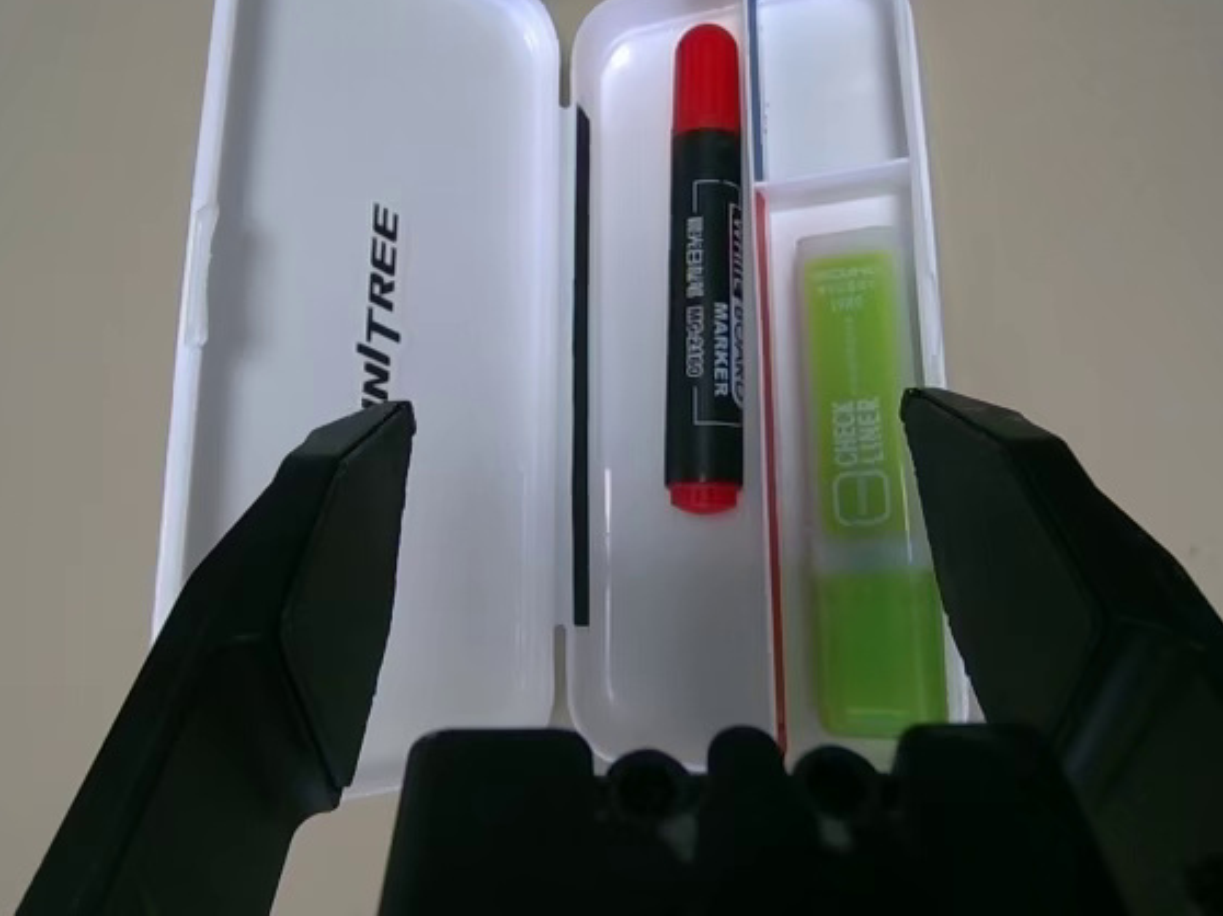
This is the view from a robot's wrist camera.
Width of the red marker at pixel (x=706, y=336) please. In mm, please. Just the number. 17
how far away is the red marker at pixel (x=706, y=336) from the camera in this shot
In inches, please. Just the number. 8
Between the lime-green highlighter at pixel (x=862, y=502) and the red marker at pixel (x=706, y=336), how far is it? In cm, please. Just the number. 5
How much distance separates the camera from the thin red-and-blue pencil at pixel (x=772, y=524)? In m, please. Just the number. 0.20
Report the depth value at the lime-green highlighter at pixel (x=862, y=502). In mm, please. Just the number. 184
